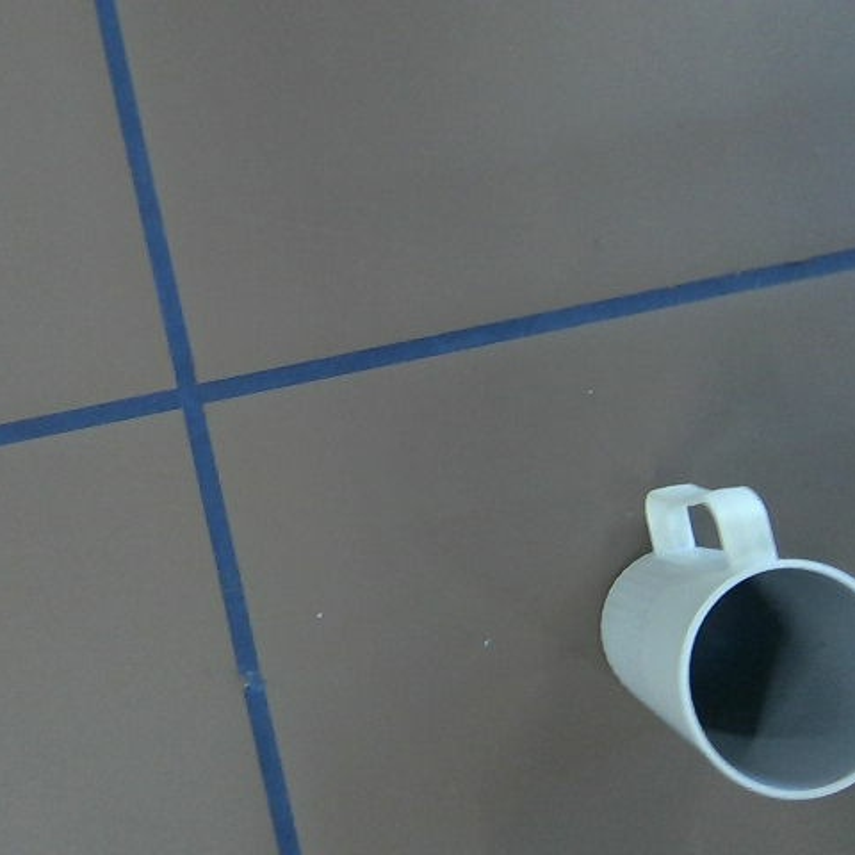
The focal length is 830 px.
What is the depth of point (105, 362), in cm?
38.7
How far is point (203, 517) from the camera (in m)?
0.384
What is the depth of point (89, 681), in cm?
37.8
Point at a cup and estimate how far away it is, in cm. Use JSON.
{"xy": [763, 654], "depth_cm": 37.0}
